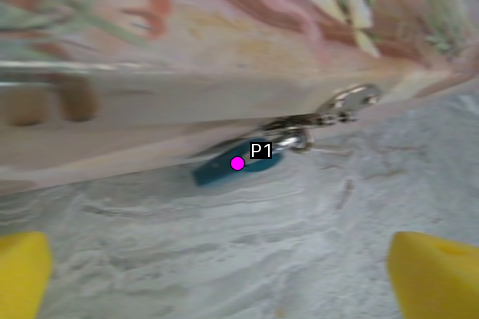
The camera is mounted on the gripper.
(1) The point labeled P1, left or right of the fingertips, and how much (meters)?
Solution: 0.007 right
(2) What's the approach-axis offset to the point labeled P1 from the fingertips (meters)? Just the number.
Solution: 0.032
